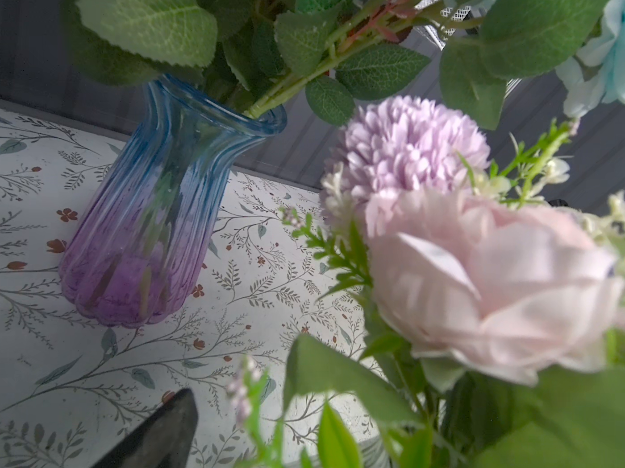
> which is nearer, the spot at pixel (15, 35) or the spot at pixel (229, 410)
spot at pixel (229, 410)
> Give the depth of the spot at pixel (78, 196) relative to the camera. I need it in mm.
353
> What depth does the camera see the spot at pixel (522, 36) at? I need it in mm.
109
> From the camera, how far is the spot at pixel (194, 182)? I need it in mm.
228
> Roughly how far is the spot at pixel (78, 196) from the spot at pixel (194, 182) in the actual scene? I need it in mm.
208
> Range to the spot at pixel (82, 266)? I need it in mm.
253
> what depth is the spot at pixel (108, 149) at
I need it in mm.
422
